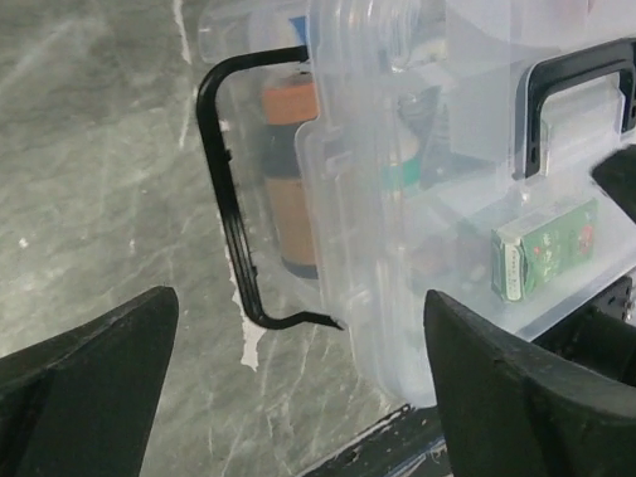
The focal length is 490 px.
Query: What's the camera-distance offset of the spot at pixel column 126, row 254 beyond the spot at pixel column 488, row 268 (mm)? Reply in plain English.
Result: The gap is 39mm.
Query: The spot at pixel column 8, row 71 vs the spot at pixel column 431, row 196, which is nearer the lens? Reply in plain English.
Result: I'd say the spot at pixel column 431, row 196.
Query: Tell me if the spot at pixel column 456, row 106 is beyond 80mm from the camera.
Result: yes
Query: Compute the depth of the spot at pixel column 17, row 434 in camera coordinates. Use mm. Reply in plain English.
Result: 69mm.
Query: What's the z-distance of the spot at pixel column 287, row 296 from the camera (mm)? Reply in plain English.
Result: Estimated at 304mm.
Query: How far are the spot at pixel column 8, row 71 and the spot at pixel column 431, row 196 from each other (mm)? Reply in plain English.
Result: About 174mm.
